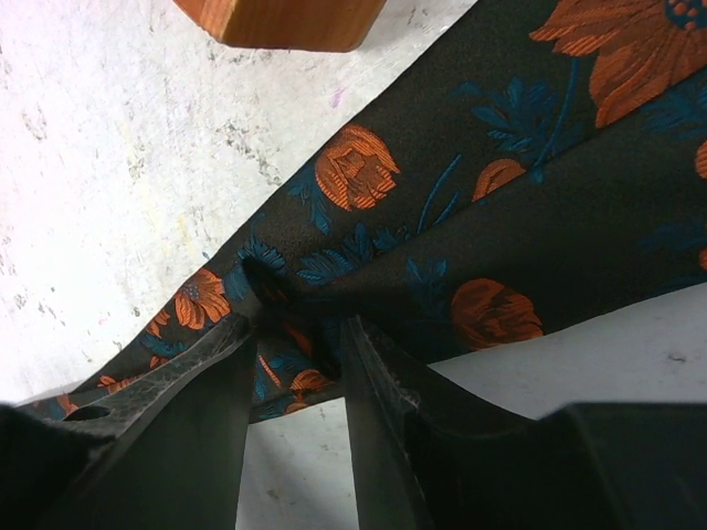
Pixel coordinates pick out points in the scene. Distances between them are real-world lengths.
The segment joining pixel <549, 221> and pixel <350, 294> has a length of 0.06 m.
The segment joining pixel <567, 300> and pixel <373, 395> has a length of 0.05 m.
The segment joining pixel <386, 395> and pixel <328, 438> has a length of 0.10 m.
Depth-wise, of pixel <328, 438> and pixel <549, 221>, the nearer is pixel <549, 221>.
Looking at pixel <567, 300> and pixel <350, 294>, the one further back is pixel <350, 294>.
